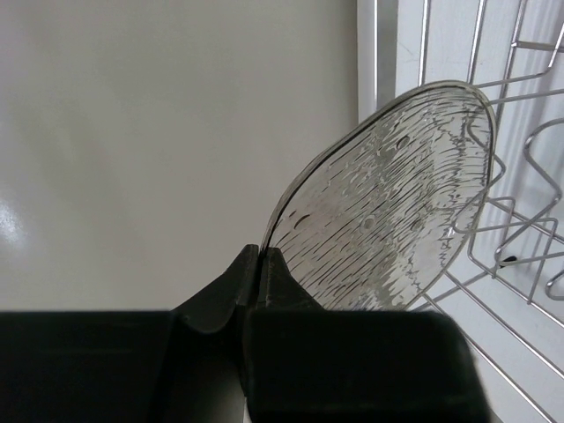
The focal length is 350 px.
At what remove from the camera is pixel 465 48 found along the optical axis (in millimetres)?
262

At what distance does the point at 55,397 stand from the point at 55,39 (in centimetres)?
37.9

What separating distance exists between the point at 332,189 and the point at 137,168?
0.309m

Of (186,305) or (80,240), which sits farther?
(80,240)

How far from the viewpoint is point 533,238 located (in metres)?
0.260

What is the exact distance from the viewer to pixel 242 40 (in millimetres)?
367

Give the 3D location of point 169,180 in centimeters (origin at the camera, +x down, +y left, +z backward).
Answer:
(-4.2, 12.8, -41.8)

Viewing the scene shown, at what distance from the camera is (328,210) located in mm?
157

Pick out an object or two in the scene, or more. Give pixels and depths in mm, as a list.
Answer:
- dish rack (520, 219): 265 mm
- pale translucent plate (387, 219): 183 mm

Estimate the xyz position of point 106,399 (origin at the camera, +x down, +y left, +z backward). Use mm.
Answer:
(16, 15, -29)

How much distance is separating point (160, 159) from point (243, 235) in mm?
162

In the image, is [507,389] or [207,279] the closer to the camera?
[507,389]

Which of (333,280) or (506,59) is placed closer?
(333,280)

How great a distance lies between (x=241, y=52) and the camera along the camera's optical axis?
1.222 ft

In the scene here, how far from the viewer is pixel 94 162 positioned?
377 millimetres

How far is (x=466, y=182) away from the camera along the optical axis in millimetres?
205

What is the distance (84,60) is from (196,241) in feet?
0.812

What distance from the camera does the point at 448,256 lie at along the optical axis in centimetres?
22.9
